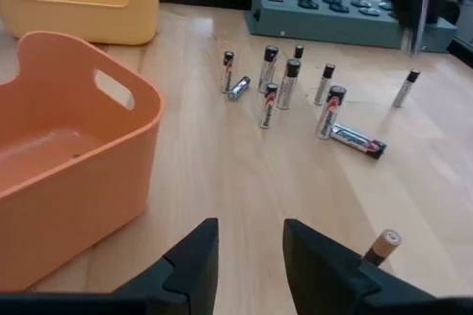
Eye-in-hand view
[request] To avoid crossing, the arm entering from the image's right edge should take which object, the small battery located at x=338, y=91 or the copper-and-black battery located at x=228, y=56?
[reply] The small battery.
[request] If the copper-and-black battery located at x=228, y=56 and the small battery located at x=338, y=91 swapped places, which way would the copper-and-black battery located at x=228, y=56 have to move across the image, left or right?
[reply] Right.
